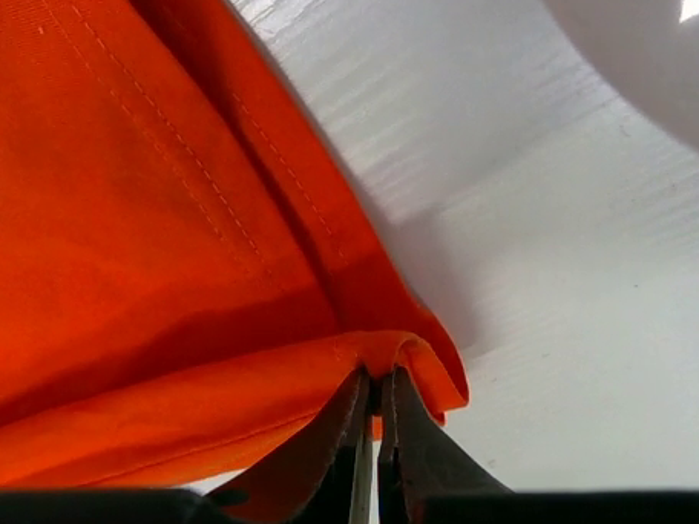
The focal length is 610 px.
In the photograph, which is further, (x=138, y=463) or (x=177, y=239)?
(x=138, y=463)

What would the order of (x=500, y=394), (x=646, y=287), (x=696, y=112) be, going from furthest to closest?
(x=500, y=394)
(x=646, y=287)
(x=696, y=112)

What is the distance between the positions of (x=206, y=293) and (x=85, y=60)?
0.250ft

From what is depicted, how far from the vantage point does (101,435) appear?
0.742 feet

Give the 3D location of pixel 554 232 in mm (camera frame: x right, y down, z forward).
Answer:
(58, -9, 170)

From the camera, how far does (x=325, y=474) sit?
82 millimetres

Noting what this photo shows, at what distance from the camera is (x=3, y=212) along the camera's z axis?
7.55 inches

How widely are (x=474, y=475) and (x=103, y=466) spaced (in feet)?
0.624

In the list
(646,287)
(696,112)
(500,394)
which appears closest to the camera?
(696,112)

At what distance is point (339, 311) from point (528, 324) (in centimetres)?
6.1

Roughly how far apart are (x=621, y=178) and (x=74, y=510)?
0.512ft

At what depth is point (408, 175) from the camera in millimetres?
166

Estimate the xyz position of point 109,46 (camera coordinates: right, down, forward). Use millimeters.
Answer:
(-58, -52, 154)

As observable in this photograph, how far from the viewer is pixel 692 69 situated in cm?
14.0

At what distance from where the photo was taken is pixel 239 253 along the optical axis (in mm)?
187

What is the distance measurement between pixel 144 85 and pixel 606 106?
116mm

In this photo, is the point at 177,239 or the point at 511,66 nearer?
the point at 511,66

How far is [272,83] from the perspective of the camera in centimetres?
15.5

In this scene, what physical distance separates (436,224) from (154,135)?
80 mm

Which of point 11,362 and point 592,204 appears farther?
point 11,362

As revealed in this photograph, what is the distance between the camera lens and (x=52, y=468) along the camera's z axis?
0.235 metres

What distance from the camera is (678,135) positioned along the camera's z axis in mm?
149

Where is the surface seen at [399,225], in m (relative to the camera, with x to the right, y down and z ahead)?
(0.015, -0.010, 0.175)
